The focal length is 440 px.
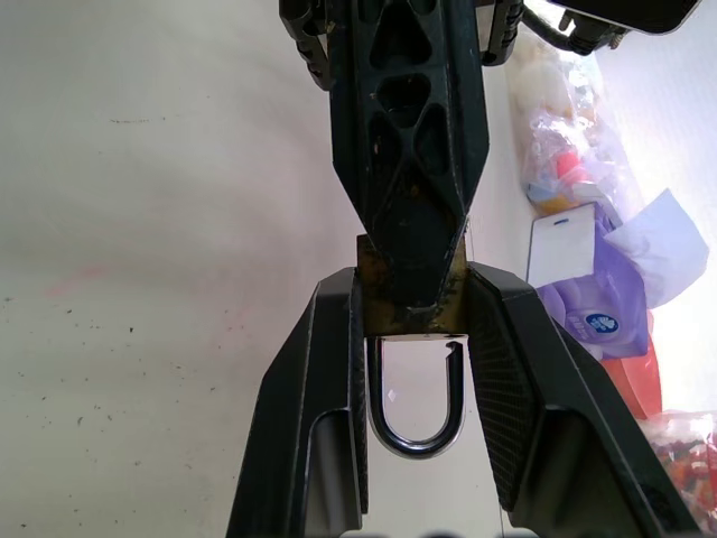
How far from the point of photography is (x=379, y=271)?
0.09 meters

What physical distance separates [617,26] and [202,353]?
15.9 centimetres

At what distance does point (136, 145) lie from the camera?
0.14 metres

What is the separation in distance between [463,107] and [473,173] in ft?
0.04

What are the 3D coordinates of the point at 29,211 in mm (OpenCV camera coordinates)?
(-86, -15, 117)

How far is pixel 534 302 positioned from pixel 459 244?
0.061 ft

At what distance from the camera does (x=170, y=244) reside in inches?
5.72

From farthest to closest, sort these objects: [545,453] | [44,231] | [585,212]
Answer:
[585,212], [44,231], [545,453]

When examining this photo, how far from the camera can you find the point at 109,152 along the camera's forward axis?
135 mm

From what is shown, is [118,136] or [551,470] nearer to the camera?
[551,470]

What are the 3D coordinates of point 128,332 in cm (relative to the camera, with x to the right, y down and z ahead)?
(-6.7, 1.9, 13.1)

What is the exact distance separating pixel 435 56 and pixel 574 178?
14.30 inches

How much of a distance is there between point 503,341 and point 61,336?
0.373 ft

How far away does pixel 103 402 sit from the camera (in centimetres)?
12.2

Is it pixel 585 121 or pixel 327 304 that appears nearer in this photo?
pixel 327 304

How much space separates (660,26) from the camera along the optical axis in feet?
0.40

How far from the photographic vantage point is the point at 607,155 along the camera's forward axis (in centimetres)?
41.0

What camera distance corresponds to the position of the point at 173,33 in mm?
164

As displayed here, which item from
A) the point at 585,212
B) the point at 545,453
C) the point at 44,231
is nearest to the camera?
the point at 545,453

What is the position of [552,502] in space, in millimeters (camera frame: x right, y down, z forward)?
(28, 33, 62)

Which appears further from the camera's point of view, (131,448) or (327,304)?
(131,448)

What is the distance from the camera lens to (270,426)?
0.06 m

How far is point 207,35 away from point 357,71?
4.99 inches
